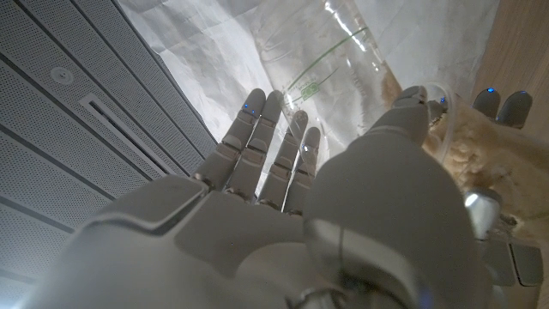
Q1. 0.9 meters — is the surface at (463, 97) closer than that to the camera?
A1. Yes.

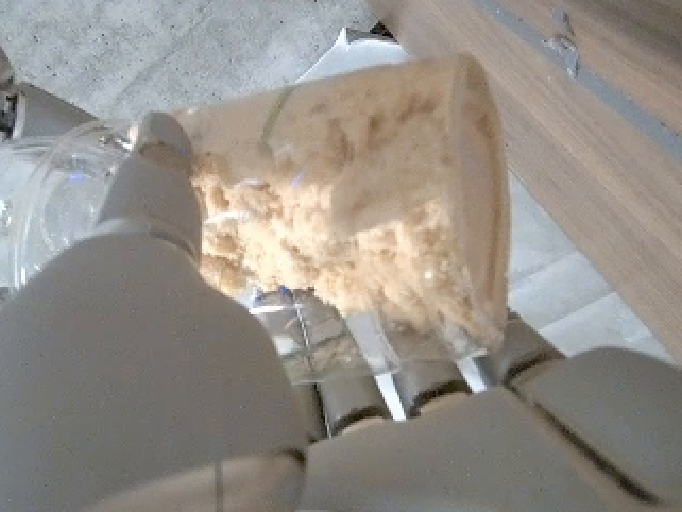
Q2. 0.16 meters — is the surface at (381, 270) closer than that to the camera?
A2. Yes.

